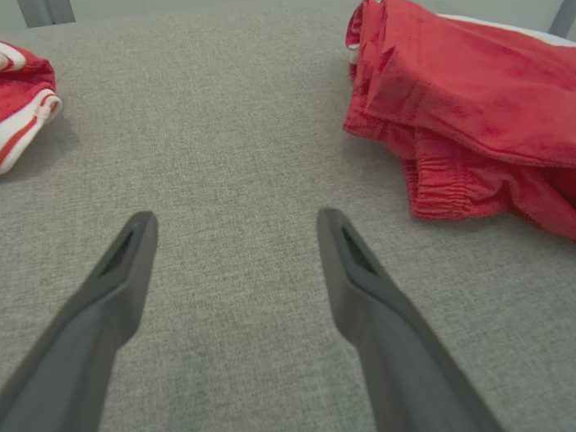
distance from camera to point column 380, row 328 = 3.1 in
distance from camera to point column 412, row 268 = 6.9 in
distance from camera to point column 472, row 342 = 6.3 in
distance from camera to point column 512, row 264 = 7.2 in
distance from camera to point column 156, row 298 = 5.9 in
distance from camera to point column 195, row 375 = 5.4 in
